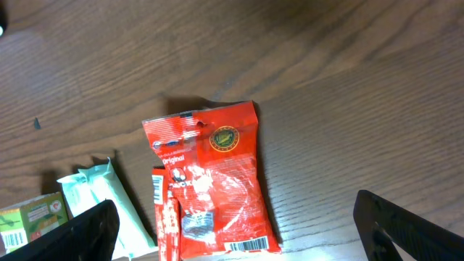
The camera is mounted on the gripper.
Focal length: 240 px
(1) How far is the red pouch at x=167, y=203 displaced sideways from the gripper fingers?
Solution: From here, 0.073 m left.
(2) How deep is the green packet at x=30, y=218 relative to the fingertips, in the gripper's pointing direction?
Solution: Estimated 0.131 m.
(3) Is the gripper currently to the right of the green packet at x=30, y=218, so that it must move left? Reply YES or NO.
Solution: YES.
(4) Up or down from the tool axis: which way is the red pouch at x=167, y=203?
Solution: It's down.
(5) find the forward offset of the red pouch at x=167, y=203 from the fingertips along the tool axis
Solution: 0.138 m from the fingertips.
